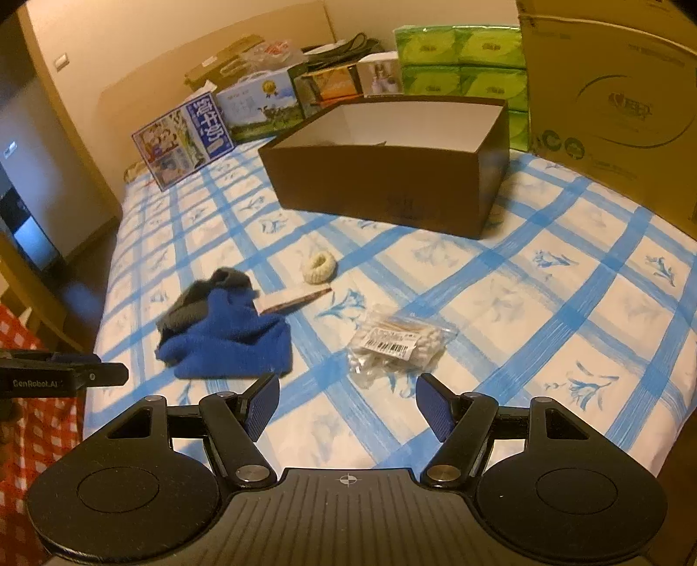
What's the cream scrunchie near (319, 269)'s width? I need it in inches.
I'd say 1.7 in.
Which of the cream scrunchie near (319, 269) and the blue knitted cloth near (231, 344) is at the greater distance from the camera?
I'd go with the cream scrunchie.
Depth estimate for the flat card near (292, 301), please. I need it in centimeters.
Somewhere near 36.6 cm.
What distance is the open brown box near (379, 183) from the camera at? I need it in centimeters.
Close to 39.5 cm.
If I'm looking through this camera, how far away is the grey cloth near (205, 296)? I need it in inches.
It's 13.9 in away.
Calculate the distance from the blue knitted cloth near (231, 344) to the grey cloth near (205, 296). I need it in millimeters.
I get 73 mm.
